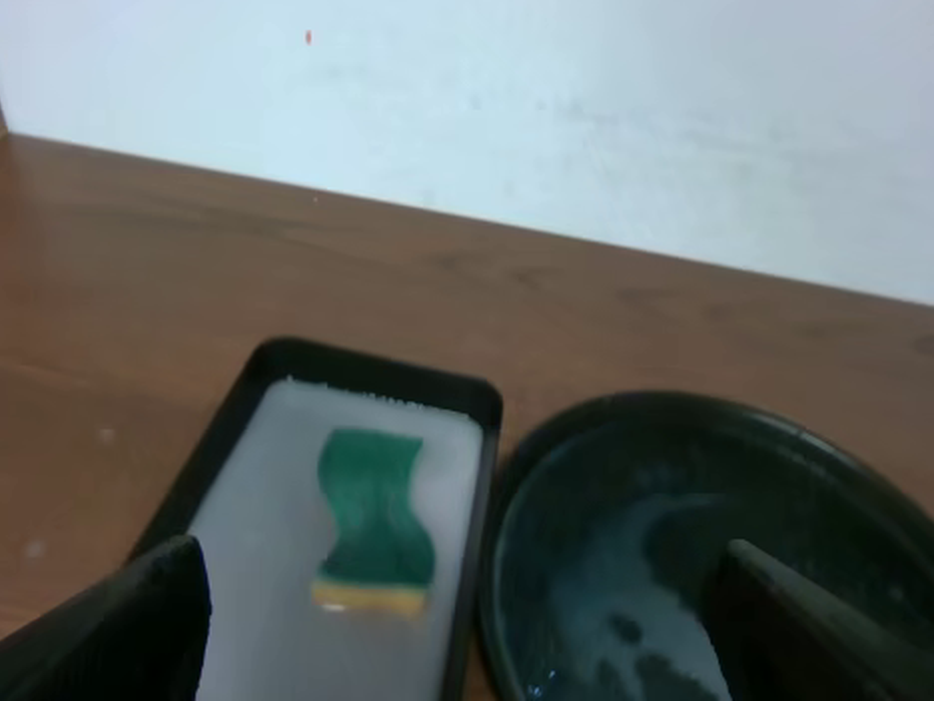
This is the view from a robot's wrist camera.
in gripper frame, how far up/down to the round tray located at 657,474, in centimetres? The gripper's vertical error to the round tray located at 657,474, expressed in its own frame, is 23.3 centimetres down.
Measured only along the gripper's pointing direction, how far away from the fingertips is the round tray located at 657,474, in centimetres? About 32.5 centimetres, forward only.
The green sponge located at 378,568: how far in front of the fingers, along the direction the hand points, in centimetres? 20.4 centimetres more.
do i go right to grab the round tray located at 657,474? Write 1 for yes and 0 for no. 1
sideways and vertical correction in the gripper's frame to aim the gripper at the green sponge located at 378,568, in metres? Go 0.047 metres to the left and 0.205 metres down.
